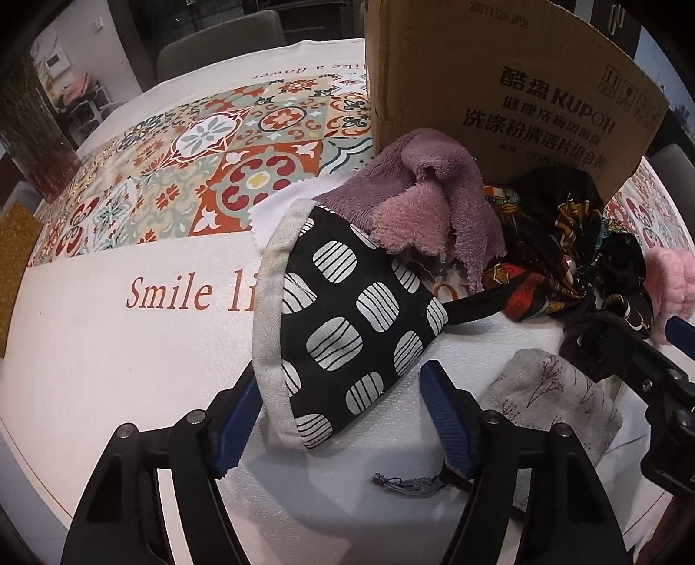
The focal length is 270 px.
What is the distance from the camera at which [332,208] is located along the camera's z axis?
134 mm

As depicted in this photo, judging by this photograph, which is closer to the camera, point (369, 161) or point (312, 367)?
point (312, 367)

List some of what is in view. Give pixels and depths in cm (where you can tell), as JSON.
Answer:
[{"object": "box", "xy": [500, 95], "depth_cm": 10.1}, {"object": "table", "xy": [108, 347]}, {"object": "purple towel", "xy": [425, 204], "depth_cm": 10.8}, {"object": "dotted pouch", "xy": [347, 330], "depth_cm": 9.5}]

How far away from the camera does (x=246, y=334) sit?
0.448ft

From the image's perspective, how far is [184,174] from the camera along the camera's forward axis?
0.20 metres

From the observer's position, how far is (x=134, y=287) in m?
0.15

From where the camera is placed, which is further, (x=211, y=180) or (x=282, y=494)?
(x=211, y=180)

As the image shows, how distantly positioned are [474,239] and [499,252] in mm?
33

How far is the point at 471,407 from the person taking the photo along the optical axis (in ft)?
0.26

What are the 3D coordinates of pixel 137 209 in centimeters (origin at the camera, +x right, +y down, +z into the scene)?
(-19.8, -8.3, 19.0)

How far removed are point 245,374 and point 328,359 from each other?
0.112 feet

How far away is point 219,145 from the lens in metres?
0.22

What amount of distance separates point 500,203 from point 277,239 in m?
0.12

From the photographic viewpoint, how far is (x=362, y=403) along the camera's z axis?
0.324ft

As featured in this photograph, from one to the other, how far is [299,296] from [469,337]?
9.2 cm

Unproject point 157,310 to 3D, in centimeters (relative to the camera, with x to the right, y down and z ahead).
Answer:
(-12.4, 1.0, 14.5)

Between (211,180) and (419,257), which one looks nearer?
(419,257)

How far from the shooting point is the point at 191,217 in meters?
0.18
